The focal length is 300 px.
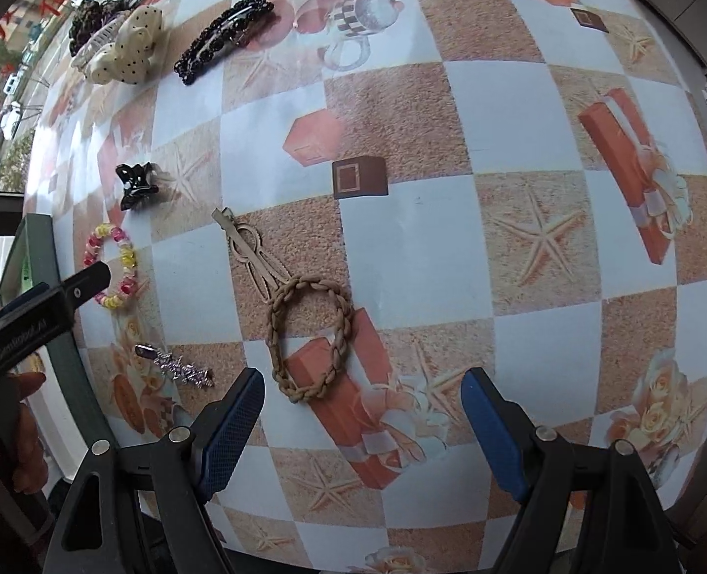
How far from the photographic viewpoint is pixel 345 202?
0.456 ft

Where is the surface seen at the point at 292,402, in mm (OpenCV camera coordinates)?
(-33, 61, 152)

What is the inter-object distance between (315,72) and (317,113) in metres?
0.029

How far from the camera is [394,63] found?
12.7 cm

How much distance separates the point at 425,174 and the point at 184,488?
0.146m

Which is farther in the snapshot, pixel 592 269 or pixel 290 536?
pixel 290 536

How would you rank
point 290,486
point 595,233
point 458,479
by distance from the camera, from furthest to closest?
point 290,486
point 458,479
point 595,233

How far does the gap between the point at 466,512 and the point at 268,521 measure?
0.456 ft

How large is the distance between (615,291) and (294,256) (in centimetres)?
16.8

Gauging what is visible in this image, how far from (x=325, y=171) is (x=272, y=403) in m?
0.126

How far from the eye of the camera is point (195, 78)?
0.151 m

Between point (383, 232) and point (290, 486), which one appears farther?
point (290, 486)

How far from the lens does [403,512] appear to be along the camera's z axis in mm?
146

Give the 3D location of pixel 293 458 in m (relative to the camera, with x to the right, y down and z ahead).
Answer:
(-0.036, 0.101, 0.157)

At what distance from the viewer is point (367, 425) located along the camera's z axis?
0.146 m

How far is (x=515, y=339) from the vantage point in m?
0.128

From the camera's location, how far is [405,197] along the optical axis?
133 millimetres

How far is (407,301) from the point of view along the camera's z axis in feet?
0.450

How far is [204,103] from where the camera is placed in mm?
151

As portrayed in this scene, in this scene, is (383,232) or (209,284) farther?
(209,284)

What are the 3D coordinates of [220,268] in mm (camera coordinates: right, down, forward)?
(-73, -11, 155)

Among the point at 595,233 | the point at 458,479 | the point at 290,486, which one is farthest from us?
the point at 290,486

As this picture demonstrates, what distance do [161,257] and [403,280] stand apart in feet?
0.484
